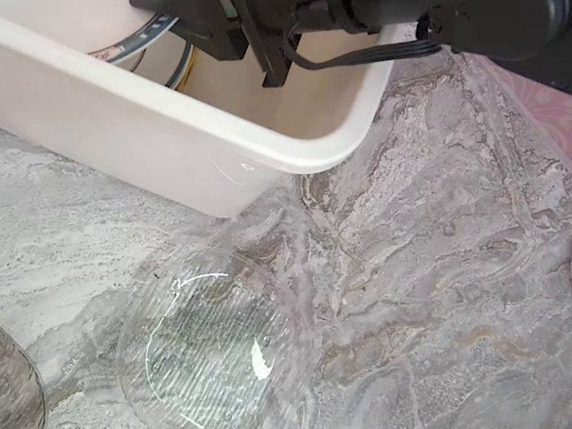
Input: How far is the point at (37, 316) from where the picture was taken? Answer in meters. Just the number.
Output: 0.366
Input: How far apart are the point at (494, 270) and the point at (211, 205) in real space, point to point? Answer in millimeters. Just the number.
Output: 272
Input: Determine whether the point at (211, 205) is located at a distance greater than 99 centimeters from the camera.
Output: No
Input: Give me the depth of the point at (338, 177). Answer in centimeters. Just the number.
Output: 48.5
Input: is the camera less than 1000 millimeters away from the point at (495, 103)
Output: Yes
